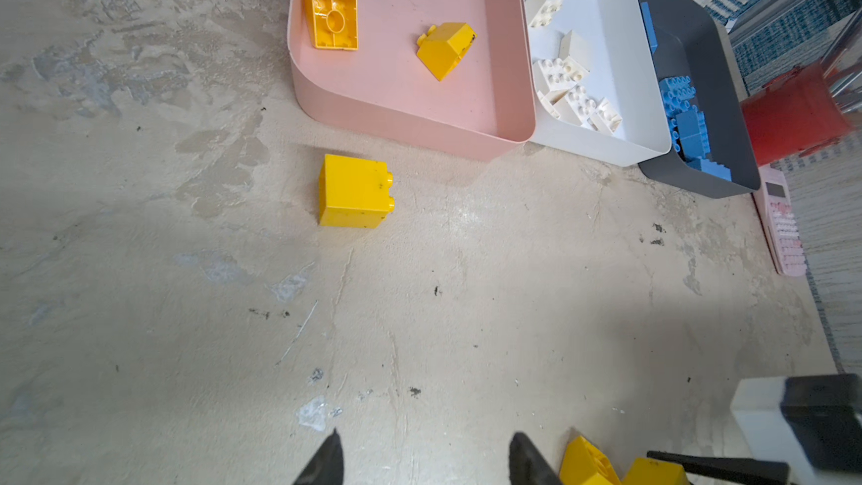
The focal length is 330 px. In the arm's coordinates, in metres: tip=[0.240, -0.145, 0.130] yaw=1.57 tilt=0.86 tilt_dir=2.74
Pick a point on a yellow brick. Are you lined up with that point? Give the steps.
Yellow brick: at (588, 474)
Spot straight below the gripper: (339, 408)
Offset right in the image ≈ 0.168 m
Offset up in the image ≈ -0.045 m
Image right, in the arm's axes = (cos(yaw), sin(yaw)) = (cos(1.57), sin(1.57)) = (0.001, 1.000)
Image up, in the arm's axes = (-sin(yaw), cos(yaw)) = (-1.000, 0.001)
Move = offset right × image right + offset up × image up = 0.168 × (0.001, 1.000) + (-0.045) × (-1.000, 0.001) = (0.045, 0.168) m
Target = tip + move = (0.240, -0.145) + (0.045, 0.168) = (0.285, 0.023) m
Length of the move = √(0.045² + 0.168²) = 0.174 m
Lined up (within 0.02 m)? 0.174 ≥ 0.02, so no
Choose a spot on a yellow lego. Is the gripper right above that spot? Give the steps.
Yellow lego: at (446, 41)
Spot straight below the gripper: (339, 408)
Offset right in the image ≈ 0.056 m
Offset up in the image ≈ 0.248 m
Image right, in the arm's axes = (cos(yaw), sin(yaw)) = (cos(1.57), sin(1.57)) = (0.001, 1.000)
Image up, in the arm's axes = (-sin(yaw), cos(yaw)) = (-1.000, 0.001)
Move = offset right × image right + offset up × image up = 0.056 × (0.001, 1.000) + 0.248 × (-1.000, 0.001) = (-0.248, 0.056) m
Target = tip + move = (0.240, -0.145) + (-0.248, 0.056) = (-0.008, -0.089) m
Length of the move = √((-0.248)² + 0.056²) = 0.254 m
Lined up (within 0.02 m)? 0.254 ≥ 0.02, so no
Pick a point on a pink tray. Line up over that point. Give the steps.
Pink tray: at (412, 0)
Spot straight below the gripper: (339, 408)
Offset right in the image ≈ 0.039 m
Offset up in the image ≈ 0.312 m
Image right, in the arm's axes = (cos(yaw), sin(yaw)) = (cos(1.57), sin(1.57)) = (0.001, 1.000)
Image up, in the arm's axes = (-sin(yaw), cos(yaw)) = (-1.000, 0.001)
Move = offset right × image right + offset up × image up = 0.039 × (0.001, 1.000) + 0.312 × (-1.000, 0.001) = (-0.312, 0.039) m
Target = tip + move = (0.240, -0.145) + (-0.312, 0.039) = (-0.072, -0.106) m
Length of the move = √((-0.312)² + 0.039²) = 0.314 m
Lined up before moving (within 0.02 m)? 0.314 ≥ 0.02, so no
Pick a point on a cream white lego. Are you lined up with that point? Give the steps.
Cream white lego: at (545, 0)
Spot straight below the gripper: (339, 408)
Offset right in the image ≈ 0.168 m
Offset up in the image ≈ 0.346 m
Image right, in the arm's axes = (cos(yaw), sin(yaw)) = (cos(1.57), sin(1.57)) = (0.001, 1.000)
Image up, in the arm's axes = (-sin(yaw), cos(yaw)) = (-1.000, 0.001)
Move = offset right × image right + offset up × image up = 0.168 × (0.001, 1.000) + 0.346 × (-1.000, 0.001) = (-0.346, 0.168) m
Target = tip + move = (0.240, -0.145) + (-0.346, 0.168) = (-0.106, 0.023) m
Length of the move = √((-0.346)² + 0.168²) = 0.385 m
Lined up (within 0.02 m)? 0.385 ≥ 0.02, so no
